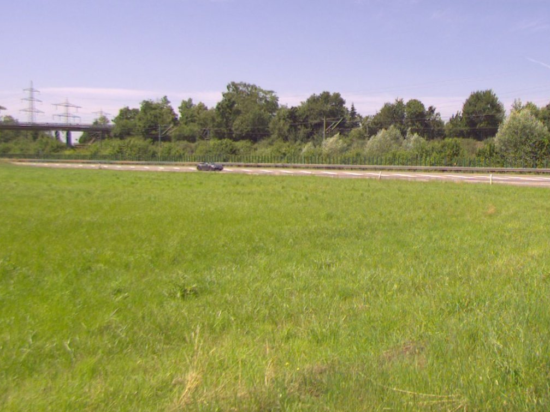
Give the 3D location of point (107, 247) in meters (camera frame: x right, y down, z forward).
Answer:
(-3.88, 0.92, 13.82)

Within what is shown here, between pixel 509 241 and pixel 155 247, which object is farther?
pixel 509 241

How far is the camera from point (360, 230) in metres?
16.1

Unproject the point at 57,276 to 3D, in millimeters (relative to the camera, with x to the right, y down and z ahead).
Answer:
(-3948, 1239, 10948)

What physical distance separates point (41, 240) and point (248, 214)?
734 cm

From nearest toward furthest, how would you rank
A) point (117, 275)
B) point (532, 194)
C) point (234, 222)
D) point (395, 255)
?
point (117, 275) < point (395, 255) < point (234, 222) < point (532, 194)

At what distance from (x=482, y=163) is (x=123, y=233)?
184 feet

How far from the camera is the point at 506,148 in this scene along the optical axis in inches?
2443

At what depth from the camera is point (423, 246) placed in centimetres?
1338

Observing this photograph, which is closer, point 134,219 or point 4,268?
point 4,268

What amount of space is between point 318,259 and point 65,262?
5.43m

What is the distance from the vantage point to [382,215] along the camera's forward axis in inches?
827

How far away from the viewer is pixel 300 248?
520 inches

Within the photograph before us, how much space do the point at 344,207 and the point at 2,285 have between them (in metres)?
16.0

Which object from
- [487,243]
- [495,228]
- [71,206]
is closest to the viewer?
[487,243]

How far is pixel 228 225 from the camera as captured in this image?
1812cm

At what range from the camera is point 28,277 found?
11011 millimetres

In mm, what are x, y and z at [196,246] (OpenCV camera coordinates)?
(-1845, 931, 13756)

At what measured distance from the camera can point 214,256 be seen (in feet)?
41.4

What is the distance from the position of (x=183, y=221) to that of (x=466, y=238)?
9.53 metres

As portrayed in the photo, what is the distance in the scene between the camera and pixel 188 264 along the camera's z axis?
11973mm

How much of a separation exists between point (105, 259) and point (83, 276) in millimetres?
1552

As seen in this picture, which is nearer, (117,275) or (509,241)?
(117,275)
